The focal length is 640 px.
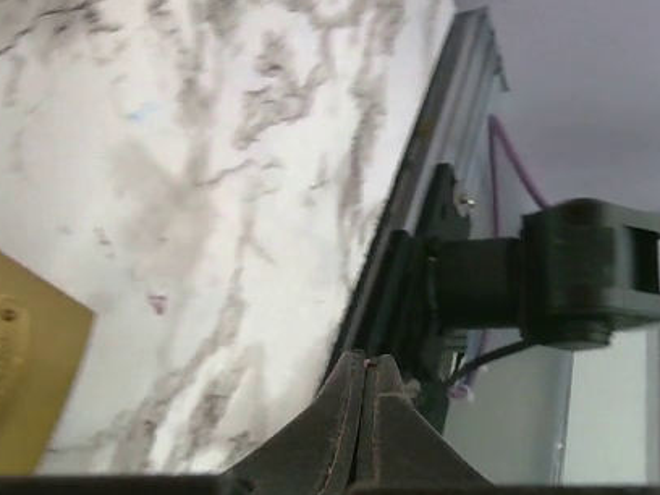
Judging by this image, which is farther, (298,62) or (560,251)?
(560,251)

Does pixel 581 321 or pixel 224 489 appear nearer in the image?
pixel 224 489

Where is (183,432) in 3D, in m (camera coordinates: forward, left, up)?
(0.233, 0.053, -0.068)

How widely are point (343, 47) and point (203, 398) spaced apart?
0.217 metres

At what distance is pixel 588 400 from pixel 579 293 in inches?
90.17

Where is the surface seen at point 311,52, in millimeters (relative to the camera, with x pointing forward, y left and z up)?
(334, 9, 99)

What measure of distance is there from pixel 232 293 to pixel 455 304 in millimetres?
187

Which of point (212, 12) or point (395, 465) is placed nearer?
point (395, 465)

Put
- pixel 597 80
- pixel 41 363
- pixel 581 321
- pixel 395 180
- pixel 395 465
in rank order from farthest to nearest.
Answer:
pixel 597 80
pixel 395 180
pixel 581 321
pixel 41 363
pixel 395 465

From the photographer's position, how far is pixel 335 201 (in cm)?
34.4

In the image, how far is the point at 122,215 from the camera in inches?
8.61

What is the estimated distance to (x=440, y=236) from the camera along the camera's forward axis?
17.76 inches

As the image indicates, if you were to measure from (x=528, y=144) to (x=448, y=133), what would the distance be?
0.231 meters

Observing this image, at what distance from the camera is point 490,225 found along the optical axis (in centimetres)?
59.4

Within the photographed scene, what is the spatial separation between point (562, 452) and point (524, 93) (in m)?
0.497

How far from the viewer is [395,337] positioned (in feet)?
1.242

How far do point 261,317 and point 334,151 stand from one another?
112 mm

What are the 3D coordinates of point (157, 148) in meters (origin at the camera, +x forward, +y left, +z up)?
(0.235, 0.061, 0.035)

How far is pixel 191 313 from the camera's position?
0.243 metres

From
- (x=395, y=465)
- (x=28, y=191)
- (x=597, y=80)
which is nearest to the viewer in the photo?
(x=395, y=465)

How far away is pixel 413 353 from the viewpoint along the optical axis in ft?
1.306

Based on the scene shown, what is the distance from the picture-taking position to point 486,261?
1.307 feet

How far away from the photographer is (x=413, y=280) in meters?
0.404
